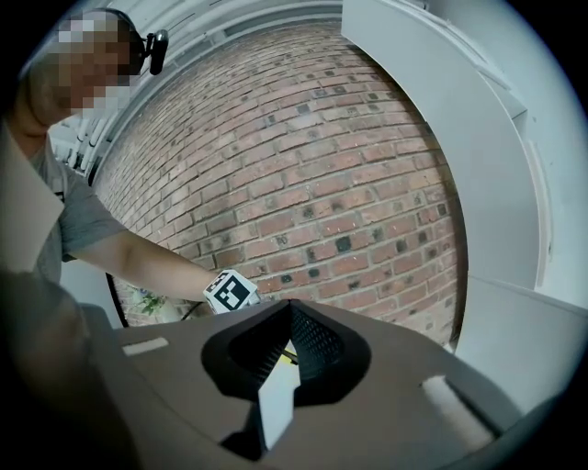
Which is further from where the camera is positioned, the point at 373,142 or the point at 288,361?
the point at 373,142

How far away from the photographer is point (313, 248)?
0.394 meters

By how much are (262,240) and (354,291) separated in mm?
319

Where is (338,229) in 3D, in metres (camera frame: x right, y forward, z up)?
(0.124, 0.382, 0.010)

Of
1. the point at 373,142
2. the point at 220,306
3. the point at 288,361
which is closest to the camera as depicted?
the point at 220,306

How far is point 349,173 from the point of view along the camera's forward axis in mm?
372

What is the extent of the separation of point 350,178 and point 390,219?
171 mm

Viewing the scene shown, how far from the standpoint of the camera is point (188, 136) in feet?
1.461

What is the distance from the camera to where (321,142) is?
0.379 meters

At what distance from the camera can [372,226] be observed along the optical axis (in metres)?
0.369

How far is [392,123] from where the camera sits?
0.341 metres

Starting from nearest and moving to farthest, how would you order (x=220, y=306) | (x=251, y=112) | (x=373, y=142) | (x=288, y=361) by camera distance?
(x=220, y=306) < (x=288, y=361) < (x=373, y=142) < (x=251, y=112)

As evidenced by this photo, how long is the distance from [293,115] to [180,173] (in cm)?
49.6

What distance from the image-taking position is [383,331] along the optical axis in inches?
2.14

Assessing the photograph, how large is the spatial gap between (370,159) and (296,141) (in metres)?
0.235

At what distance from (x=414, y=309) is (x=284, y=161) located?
660 millimetres

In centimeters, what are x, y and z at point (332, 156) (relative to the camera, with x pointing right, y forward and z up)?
(11.2, 37.6, 23.0)

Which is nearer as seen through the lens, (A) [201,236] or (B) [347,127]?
(B) [347,127]

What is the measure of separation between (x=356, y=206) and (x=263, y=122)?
421 mm

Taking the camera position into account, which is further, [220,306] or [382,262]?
[382,262]

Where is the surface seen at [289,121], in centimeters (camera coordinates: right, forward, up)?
(-1.6, 38.9, 37.3)

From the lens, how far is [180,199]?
454 millimetres

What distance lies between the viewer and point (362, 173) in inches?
14.42
